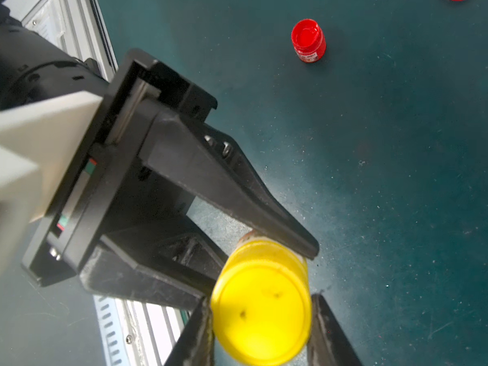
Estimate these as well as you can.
Q: If the end effector should aim straight at the open red jar @ [308, 40], what in-plane move is needed? Report lengths in millimeters.
A: The sideways and vertical offset from the gripper's axis to the open red jar @ [308, 40] is 56 mm to the right and 61 mm up.
Q: How far are the gripper fingertips from the yellow lid @ [260, 319]? Report lengths in millimeters.
A: From the fingertips, the distance to the yellow lid @ [260, 319] comes to 12 mm.
